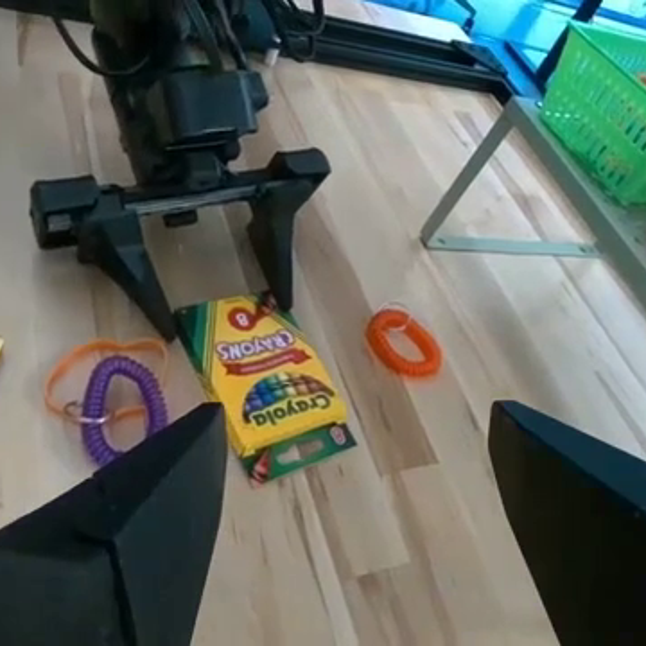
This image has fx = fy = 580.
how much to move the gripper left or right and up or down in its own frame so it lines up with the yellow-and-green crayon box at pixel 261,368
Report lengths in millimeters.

Left by 43mm, down by 90mm

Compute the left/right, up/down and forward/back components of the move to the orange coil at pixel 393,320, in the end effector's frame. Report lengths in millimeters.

Right by 42mm, down by 88mm, forward by 282mm

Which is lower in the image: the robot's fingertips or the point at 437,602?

The point at 437,602

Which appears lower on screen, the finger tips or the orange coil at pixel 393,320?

The finger tips

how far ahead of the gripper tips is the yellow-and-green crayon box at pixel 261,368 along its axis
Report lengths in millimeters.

Around 209mm

